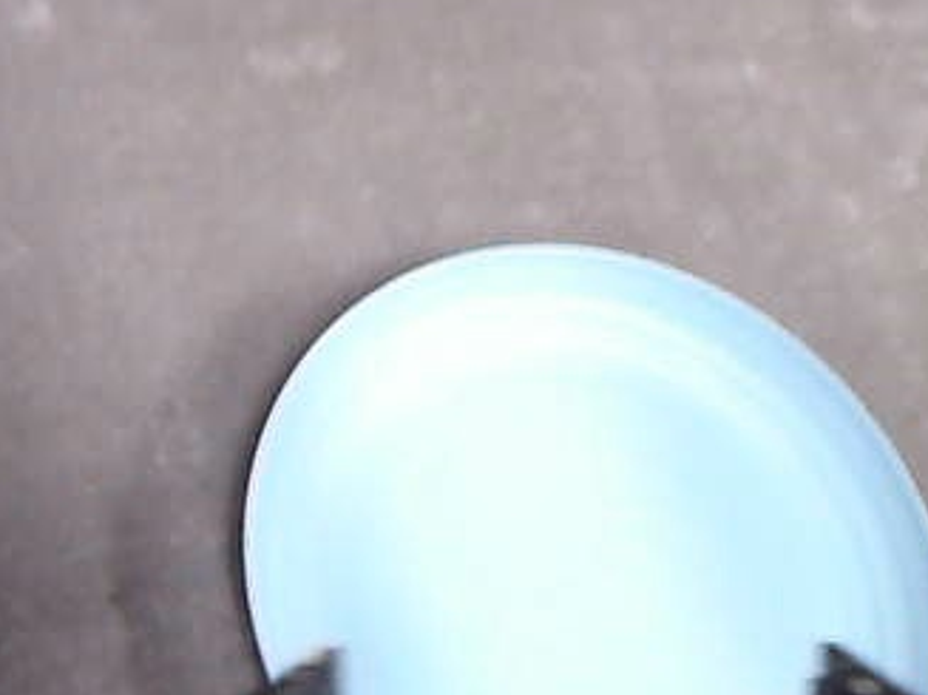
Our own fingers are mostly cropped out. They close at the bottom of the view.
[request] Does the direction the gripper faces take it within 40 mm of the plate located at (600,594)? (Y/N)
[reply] N
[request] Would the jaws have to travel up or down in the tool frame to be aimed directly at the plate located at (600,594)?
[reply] down
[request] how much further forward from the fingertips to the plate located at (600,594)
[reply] 8.0 in
